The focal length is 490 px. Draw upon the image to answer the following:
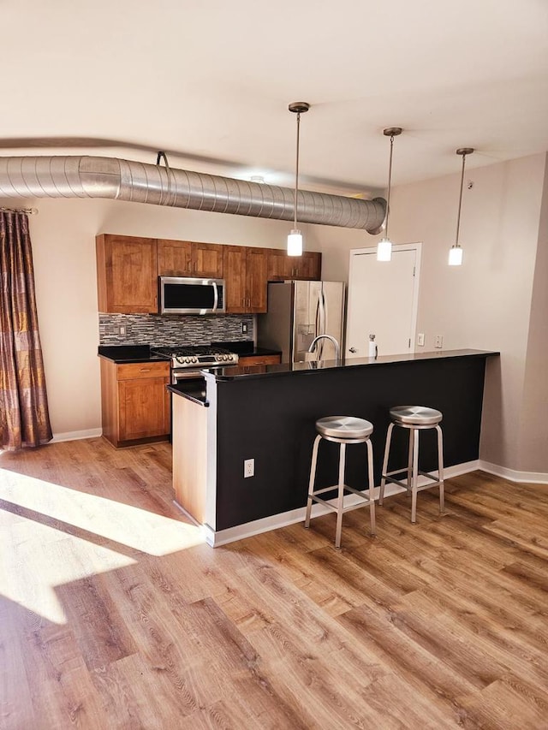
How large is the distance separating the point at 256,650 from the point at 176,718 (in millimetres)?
447

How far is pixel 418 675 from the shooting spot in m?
2.00

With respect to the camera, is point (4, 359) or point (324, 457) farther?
point (4, 359)

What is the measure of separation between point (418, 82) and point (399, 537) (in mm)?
2674

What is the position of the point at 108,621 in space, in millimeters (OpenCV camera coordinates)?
(-783, 1213, 2293)

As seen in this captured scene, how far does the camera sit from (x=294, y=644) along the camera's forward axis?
2.16 meters

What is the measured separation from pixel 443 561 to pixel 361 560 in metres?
0.48

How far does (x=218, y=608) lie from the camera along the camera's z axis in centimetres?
240

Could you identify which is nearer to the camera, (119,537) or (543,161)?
(119,537)

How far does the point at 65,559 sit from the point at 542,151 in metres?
4.38

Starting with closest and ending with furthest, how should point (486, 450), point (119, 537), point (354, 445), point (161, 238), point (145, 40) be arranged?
point (145, 40) → point (119, 537) → point (354, 445) → point (486, 450) → point (161, 238)

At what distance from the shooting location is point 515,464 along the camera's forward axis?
13.7 ft

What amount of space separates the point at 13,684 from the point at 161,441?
3.17 metres

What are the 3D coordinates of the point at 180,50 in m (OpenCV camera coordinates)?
(-0.43, -1.45, 2.24)

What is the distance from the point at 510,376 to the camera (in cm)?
414

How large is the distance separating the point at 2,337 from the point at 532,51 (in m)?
4.48

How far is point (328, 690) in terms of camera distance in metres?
1.92

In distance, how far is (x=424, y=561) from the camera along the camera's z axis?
2861 mm

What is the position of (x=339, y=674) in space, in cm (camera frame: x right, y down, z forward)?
(27, 128, 200)

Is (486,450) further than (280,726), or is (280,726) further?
(486,450)

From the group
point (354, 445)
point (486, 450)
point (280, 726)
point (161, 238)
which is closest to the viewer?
point (280, 726)

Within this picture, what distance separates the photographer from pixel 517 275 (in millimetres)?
3977

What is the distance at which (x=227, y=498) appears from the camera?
3021 millimetres
